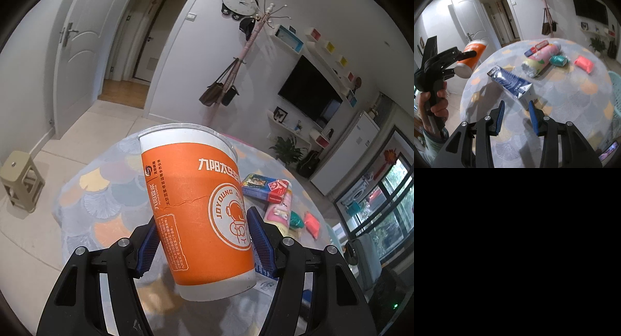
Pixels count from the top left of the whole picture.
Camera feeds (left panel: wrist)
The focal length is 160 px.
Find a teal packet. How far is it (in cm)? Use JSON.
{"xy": [296, 220], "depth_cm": 28.0}
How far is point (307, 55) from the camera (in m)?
1.227
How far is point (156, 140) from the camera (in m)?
0.104
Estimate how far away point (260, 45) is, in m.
1.229
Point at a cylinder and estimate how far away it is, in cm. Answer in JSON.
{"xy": [281, 212], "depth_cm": 24.7}
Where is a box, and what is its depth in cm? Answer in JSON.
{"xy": [264, 186], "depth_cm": 28.8}
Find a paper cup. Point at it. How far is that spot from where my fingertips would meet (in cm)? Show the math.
Where the fingertips would meet: at (206, 212), depth ≈ 13.1 cm
Paper cup: at (199, 207), depth ≈ 8.9 cm
Ahead = object depth - fingertip depth = 8.9 - 13.1 = -4.2 cm
Right of the fingertips ≈ -0.4 cm
Down from the fingertips ≈ -1.4 cm
Total distance = √(ahead² + right² + down²) = √((-4.2)² + (-0.4)² + (-1.4)²) = 4.4 cm
